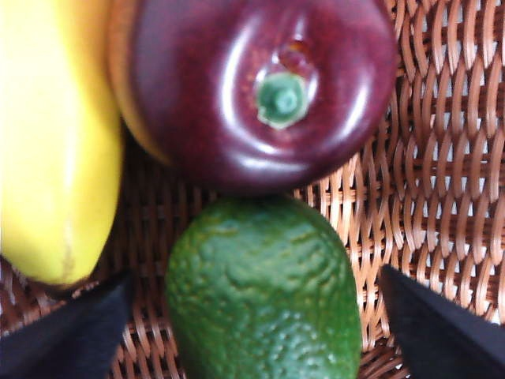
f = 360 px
Q1. If the robot picked up the wicker basket @ [442, 158] and carried it over to the avocado @ [265, 292], would it move up or down in the image?
A) down B) up
A1. A

Q2. hey, in this photo is the wicker basket @ [442, 158] on the left or right side of the dark maroon fruit @ [260, 88]?
A) left B) right
A2. B

Q3. In the image, should the wicker basket @ [442, 158] move up or down to reach the dark maroon fruit @ [260, 88]?
A) up B) down
A3. A

Q4. To back off from the yellow banana @ [56, 134], should the gripper slide right or left?
A) left B) right
A4. B

Q5. Horizontal position check: is the wicker basket @ [442, 158] right or left of the avocado @ [265, 292] in the image?
A) left B) right
A5. B

